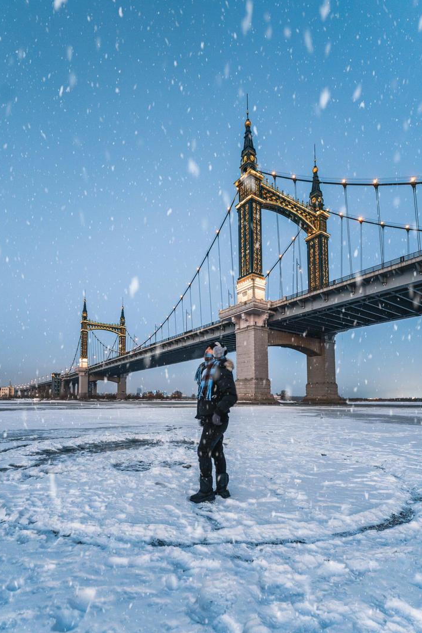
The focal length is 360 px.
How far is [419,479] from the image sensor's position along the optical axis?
4.15 metres

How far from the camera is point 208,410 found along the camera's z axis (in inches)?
141

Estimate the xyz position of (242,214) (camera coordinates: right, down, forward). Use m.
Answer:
(3.42, -11.18, 39.69)

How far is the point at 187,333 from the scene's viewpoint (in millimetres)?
47467

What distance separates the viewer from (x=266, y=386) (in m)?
33.9

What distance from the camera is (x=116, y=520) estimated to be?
9.16 feet

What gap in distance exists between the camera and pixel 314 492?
359 centimetres

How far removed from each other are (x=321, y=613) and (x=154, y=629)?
753mm

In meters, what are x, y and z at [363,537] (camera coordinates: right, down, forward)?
(1.06, 1.54, 2.53)

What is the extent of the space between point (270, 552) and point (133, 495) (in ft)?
5.29

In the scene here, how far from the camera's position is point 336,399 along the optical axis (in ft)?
134

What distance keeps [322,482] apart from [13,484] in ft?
11.0

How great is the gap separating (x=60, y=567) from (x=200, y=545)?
2.86ft

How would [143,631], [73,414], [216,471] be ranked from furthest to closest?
[73,414]
[216,471]
[143,631]

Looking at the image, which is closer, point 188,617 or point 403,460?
point 188,617

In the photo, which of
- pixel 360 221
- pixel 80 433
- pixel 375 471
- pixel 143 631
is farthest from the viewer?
pixel 360 221

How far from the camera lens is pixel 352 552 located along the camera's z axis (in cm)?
231

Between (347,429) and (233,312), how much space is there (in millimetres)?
27446

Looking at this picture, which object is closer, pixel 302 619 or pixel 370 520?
pixel 302 619

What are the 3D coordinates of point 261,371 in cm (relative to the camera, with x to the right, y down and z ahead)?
(474, 517, 3387)

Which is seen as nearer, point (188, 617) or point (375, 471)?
point (188, 617)

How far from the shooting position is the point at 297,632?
1.53m

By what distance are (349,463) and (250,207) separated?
36595 mm
